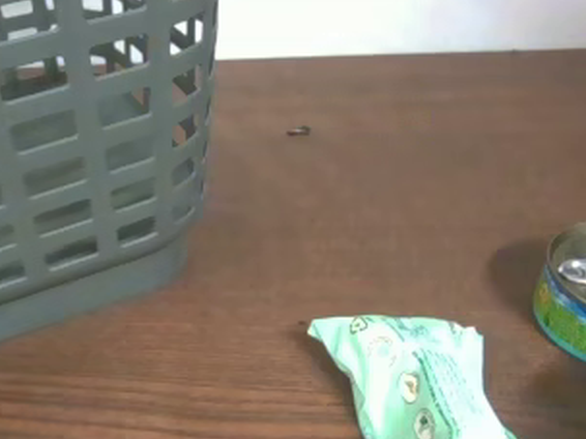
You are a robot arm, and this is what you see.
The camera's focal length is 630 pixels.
> Which is farther from the spot the photo was taken from, the surface at (356, 70) or the surface at (391, 438)?
A: the surface at (356, 70)
B: the surface at (391, 438)
A
> What's the straight distance from the surface at (356, 70) over to the surface at (391, 438)?
A: 245 mm
B: 398 mm
B
> At what distance from the camera does the surface at (68, 60) appear?
A: 117 mm
B: 222 mm
B
> Roughly how far is the surface at (70, 381) from the surface at (180, 285) in the actual scene?
A: 86 mm
B: 178 mm
A
> Please tell me the depth of the surface at (407, 438) as seen from the camera.
A: 247 mm
B: 60 mm
C: 30 mm
D: 122 mm
A
